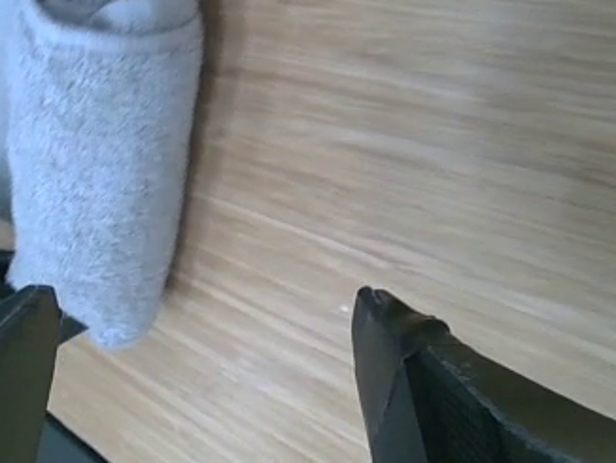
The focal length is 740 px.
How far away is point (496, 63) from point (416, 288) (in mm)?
62

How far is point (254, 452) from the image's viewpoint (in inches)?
10.68

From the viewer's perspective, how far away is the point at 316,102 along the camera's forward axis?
7.75 inches

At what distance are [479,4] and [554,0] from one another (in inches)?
0.63

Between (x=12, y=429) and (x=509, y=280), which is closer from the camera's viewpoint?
(x=12, y=429)

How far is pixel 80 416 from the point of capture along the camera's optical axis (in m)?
0.366

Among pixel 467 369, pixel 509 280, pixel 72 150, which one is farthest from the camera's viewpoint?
pixel 72 150

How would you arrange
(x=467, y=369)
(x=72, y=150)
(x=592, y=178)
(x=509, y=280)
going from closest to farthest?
(x=467, y=369), (x=592, y=178), (x=509, y=280), (x=72, y=150)

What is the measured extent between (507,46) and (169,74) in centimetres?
8.6

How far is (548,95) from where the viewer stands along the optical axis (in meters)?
0.157

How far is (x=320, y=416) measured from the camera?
0.240 meters

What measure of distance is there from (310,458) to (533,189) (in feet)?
0.421

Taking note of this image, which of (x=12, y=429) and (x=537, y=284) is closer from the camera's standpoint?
(x=12, y=429)

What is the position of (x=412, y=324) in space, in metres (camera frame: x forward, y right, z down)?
(0.127, 0.017, 0.015)

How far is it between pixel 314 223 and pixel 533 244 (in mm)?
64

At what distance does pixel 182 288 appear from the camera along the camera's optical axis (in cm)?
26.7

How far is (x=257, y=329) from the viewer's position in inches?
9.69

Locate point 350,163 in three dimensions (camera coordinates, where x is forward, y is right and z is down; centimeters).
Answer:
(19.6, 1.1, -1.8)

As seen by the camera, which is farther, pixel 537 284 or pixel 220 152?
pixel 220 152

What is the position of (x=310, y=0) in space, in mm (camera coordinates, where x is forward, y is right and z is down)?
(186, 1, -58)

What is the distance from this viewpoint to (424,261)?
0.192m

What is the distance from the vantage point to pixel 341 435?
23.6 centimetres

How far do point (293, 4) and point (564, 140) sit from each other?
7.6cm
